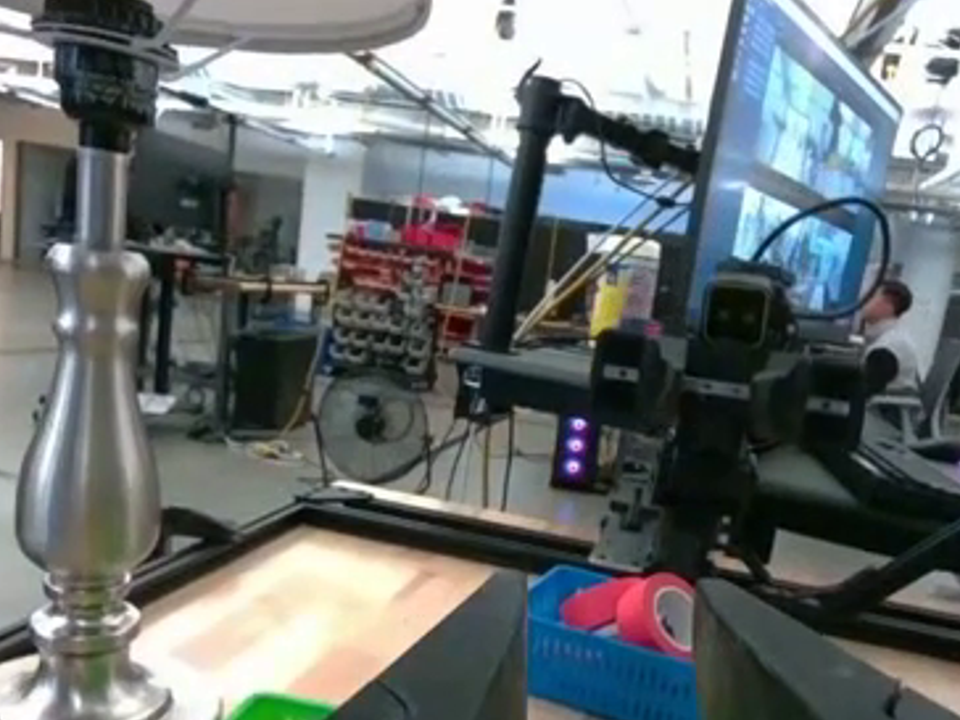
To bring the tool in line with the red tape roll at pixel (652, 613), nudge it right.
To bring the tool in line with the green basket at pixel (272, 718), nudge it left.
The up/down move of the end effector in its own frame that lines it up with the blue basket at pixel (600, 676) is twenty-three centimetres down.
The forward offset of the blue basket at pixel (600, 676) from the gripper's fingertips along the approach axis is thirty-three centimetres.
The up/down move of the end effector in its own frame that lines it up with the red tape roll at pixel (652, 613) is twenty centimetres down.
